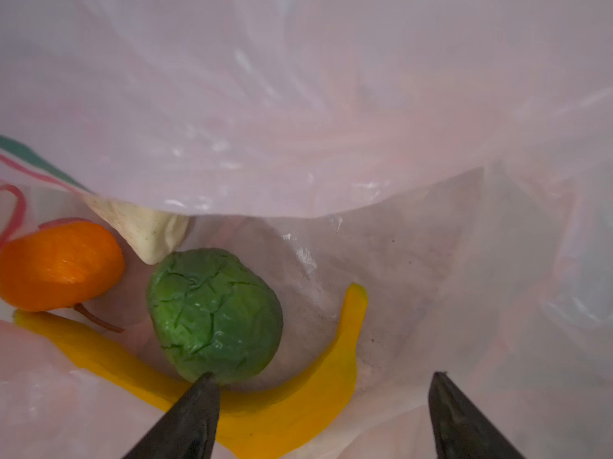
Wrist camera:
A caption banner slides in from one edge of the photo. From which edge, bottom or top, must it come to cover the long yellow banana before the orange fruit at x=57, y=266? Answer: bottom
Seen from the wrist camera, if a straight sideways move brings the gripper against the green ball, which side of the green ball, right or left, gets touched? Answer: right
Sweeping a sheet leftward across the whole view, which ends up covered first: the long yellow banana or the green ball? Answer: the long yellow banana
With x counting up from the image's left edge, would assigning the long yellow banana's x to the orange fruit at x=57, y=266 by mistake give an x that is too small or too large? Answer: too large
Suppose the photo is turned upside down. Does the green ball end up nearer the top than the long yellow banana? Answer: no
